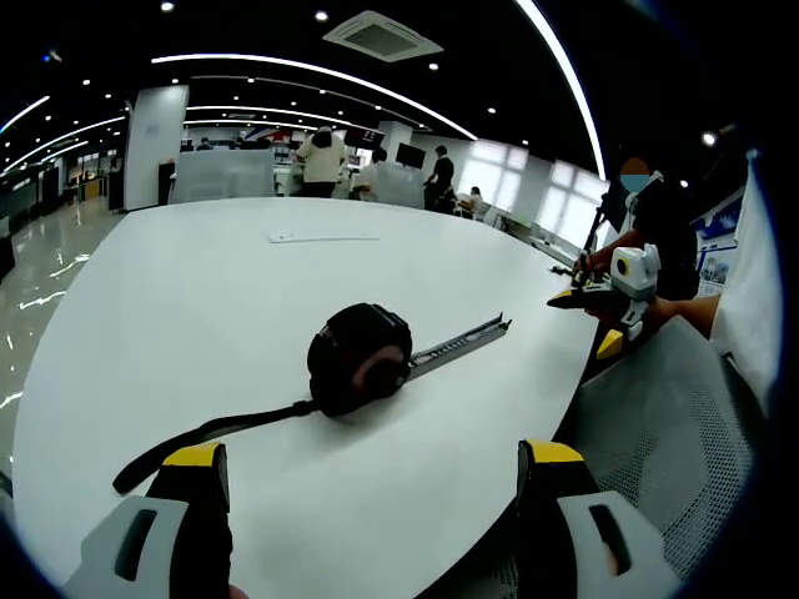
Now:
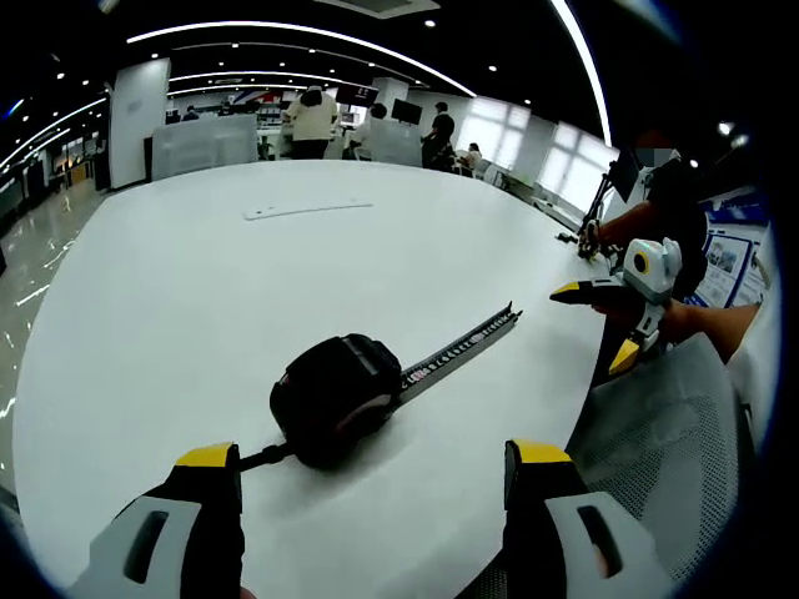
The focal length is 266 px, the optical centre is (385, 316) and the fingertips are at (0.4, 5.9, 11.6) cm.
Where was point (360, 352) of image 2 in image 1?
[381, 312]
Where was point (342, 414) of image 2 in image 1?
[365, 356]
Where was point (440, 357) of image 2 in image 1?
[440, 349]
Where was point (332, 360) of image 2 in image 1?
[359, 316]
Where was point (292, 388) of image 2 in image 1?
[330, 339]
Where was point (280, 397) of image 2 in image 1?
[319, 346]
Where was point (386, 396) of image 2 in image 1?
[400, 352]
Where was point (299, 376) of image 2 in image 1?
[336, 327]
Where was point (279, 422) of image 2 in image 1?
[314, 371]
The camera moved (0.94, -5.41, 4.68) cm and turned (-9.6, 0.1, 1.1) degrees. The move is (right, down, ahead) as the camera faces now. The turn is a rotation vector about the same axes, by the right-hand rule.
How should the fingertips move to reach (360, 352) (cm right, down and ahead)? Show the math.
Same point in image 1: (381, 312)
Lens distortion: small
Without the rotation = (381, 312) rotated by (9.6, -0.1, -1.1) degrees = (380, 267)
Disparity in y = 267 - 352 = -85 px
Pixels from centre = 267 - 316 = -49 px
Depth = (focal length * move down - pixels from centre * move ahead) / disparity = (266 * (-5.41) - (-49) * 4.68) / (-85) = (-1439.06 - (-229.32)) / (-85) = -1209.74 / (-85) = 14.2 cm
Right of the camera = (x - centre x) * depth / focal length = (360 - 385) * 14.2 / 266 = -1.3 cm
Down from the camera = (y - centre y) * depth / focal length = (352 - 316) * 14.2 / 266 = 1.9 cm
Offset = (right, down, depth) - fingertips = (-1.3, 1.9, 14.2) - (0.4, 5.9, 11.6) = (-1.7, -4.0, 2.6) cm
If I closed now, would that point be between the fingertips? no
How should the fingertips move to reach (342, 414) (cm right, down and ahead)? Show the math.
Same point in image 1: (365, 356)
Lens distortion: small
Without the rotation = (365, 356) rotated by (9.6, -0.1, -1.1) degrees = (365, 312)
Disparity in y = 312 - 414 = -102 px
Pixels from centre = 312 - 316 = -4 px
Depth = (focal length * move down - pixels from centre * move ahead) / disparity = (266 * (-5.41) - (-4) * 4.68) / (-102) = (-1439.06 - (-18.72)) / (-102) = -1420.34 / (-102) = 13.9 cm
Right of the camera ≈ -2.3 cm
Down from the camera ≈ 5.5 cm
Offset = (right, down, depth) - fingertips = (-2.3, 5.5, 13.9) - (0.4, 5.9, 11.6) = (-2.7, -0.4, 2.3) cm
If I closed now, would that point be between the fingertips? no
